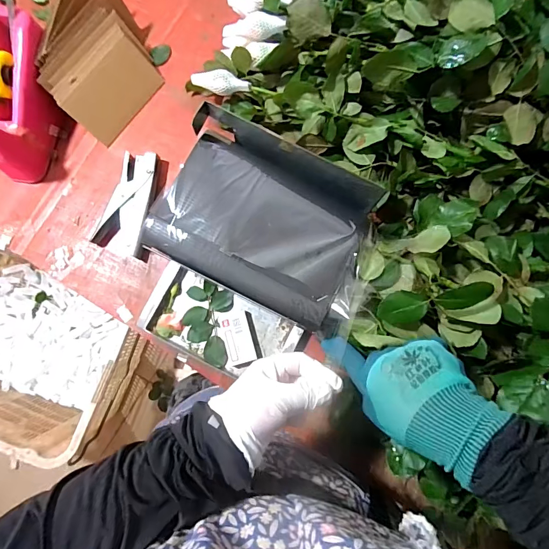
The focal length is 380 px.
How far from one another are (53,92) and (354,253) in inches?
18.44

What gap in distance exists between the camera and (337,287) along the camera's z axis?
387mm

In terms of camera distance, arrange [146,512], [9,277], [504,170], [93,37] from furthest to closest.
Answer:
[9,277], [93,37], [504,170], [146,512]

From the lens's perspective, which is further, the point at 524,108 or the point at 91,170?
the point at 91,170

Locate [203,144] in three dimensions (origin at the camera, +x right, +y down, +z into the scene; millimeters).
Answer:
(-79, -145, 419)

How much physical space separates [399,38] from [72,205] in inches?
19.44

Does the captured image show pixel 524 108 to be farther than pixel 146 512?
Yes

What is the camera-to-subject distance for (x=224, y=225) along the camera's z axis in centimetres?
39.9

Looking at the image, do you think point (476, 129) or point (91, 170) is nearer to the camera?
point (476, 129)

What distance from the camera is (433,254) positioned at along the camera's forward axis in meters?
0.407

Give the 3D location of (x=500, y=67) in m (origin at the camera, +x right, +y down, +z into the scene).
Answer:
(0.256, -0.235, 0.427)

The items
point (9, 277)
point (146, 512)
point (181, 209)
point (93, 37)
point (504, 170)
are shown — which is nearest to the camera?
point (146, 512)

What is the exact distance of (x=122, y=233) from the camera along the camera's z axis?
54.1 centimetres

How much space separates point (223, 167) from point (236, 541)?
0.342 m

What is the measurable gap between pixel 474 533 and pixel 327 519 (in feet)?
1.140

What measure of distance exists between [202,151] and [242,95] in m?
0.175

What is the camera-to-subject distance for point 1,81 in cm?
49.1

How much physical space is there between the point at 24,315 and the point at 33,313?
1.02 inches

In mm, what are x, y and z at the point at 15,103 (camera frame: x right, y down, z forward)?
(-343, -226, 497)

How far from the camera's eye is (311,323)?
39.3 centimetres

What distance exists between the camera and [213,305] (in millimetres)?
530

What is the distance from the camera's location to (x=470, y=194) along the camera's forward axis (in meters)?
0.479

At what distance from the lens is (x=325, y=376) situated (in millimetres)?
355
